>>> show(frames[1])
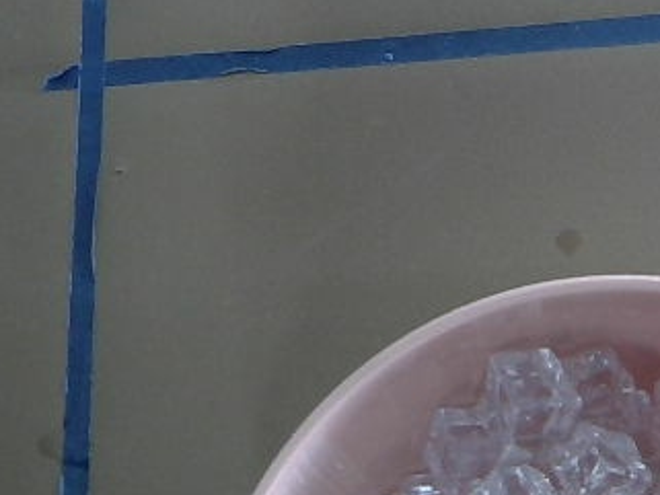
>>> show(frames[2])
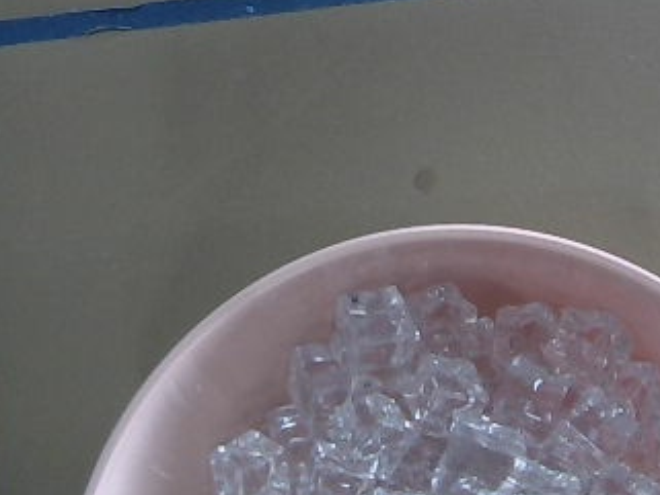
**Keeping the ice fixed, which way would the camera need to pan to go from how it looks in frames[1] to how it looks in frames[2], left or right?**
right

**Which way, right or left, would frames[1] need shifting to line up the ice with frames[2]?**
left

